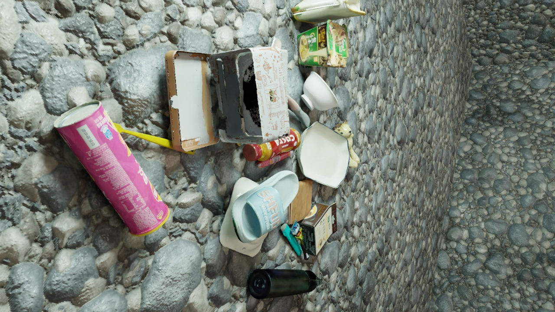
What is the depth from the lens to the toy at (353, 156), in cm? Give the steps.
Opposite edges: (338, 123), (356, 167)
Physical size across the line of sight: about 15.1 cm
Size in pixels = sqrt((356 - 338)^2 + (167 - 123)^2) = 48 px
Focal length: about 400 px
Depth = focal length * physical size / size in pixels = 400 * 15.1 / 48 = 125.8 cm
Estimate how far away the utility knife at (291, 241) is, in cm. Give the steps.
Opposite edges: (281, 225), (301, 255)
Physical size across the line of sight: about 9.7 cm
Size in pixels = sqrt((301 - 281)^2 + (255 - 225)^2) = 36 px
Depth = focal length * physical size / size in pixels = 400 * 9.7 / 36 = 107.8 cm
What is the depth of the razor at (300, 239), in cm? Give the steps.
Opposite edges: (293, 223), (309, 256)
Physical size across the line of sight: about 10.1 cm
Size in pixels = sqrt((309 - 293)^2 + (256 - 223)^2) = 37 px
Depth = focal length * physical size / size in pixels = 400 * 10.1 / 37 = 109.2 cm
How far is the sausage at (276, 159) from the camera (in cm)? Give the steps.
Opposite edges: (255, 165), (292, 153)
Physical size across the line of sight: about 9.5 cm
Size in pixels = sqrt((292 - 255)^2 + (165 - 153)^2) = 39 px
Depth = focal length * physical size / size in pixels = 400 * 9.5 / 39 = 97.4 cm
